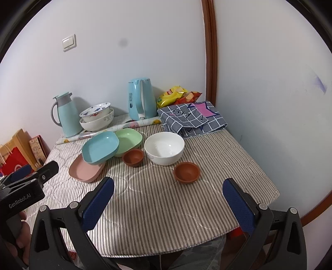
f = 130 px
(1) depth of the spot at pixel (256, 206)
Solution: 6.2 cm
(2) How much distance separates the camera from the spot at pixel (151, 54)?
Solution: 57.5 cm
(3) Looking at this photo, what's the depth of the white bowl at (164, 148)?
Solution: 43.2 cm
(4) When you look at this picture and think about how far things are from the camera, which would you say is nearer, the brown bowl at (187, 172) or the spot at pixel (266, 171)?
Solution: the brown bowl at (187, 172)
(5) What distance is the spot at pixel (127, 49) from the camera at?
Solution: 52.5 cm
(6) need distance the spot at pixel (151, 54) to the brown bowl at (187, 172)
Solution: 61.8 cm
